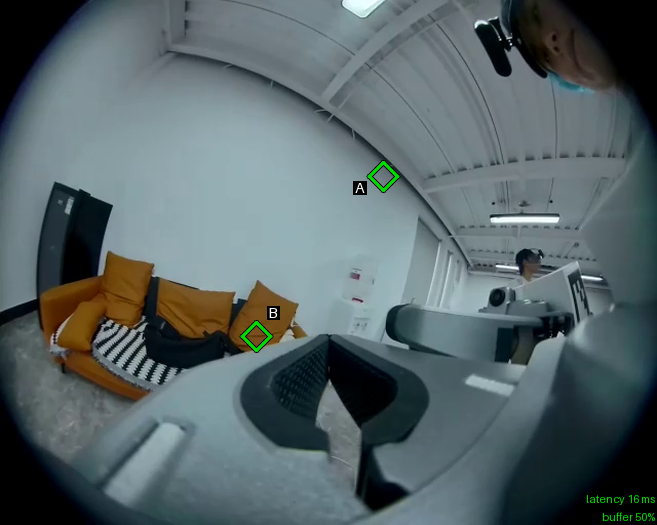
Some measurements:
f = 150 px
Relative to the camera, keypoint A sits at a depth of 1.90 m.
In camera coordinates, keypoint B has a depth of 0.97 m.
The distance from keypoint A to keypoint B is 2.30 m.
